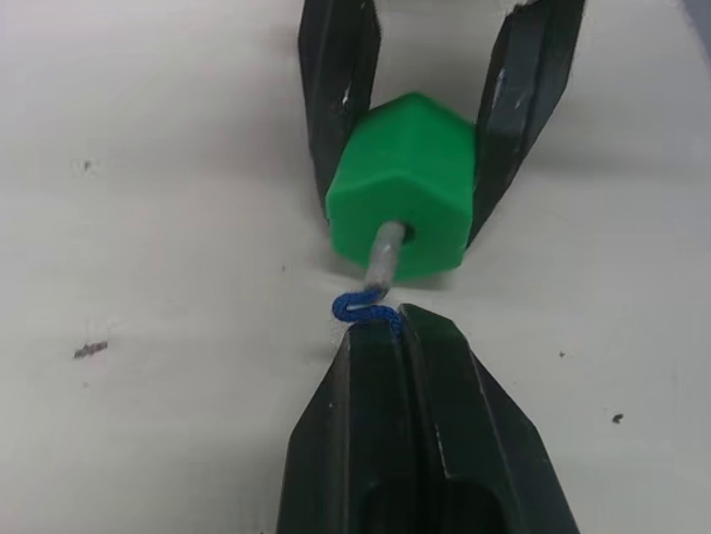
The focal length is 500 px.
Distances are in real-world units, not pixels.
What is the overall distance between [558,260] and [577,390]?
0.032 m

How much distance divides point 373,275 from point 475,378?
3.6 cm

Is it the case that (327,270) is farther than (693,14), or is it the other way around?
(693,14)

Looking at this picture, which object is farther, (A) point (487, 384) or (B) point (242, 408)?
(B) point (242, 408)

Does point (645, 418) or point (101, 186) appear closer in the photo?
point (645, 418)

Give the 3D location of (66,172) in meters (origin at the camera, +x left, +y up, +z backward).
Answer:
(0.080, 0.026, -0.136)

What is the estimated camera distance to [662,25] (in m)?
0.174

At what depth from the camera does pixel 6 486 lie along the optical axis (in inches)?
3.56

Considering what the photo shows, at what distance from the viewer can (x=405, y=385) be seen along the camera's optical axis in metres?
0.071

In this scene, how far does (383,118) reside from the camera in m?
0.106

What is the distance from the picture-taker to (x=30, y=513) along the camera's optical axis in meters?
0.088

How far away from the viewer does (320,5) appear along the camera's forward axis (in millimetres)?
108

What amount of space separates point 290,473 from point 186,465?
40 millimetres

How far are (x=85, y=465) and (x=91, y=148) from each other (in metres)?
0.090

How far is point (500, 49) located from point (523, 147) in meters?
0.022

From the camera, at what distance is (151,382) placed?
10.2cm

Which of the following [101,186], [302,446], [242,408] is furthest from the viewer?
[101,186]

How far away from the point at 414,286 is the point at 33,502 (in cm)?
8.7

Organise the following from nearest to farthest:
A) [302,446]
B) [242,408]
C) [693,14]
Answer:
[302,446] < [242,408] < [693,14]

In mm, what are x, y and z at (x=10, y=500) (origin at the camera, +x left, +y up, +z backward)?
(63, -43, -89)

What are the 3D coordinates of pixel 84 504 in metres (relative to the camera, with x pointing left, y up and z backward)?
(0.050, -0.043, -0.089)

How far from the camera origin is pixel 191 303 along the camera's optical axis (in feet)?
0.370

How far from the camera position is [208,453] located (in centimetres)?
9.4
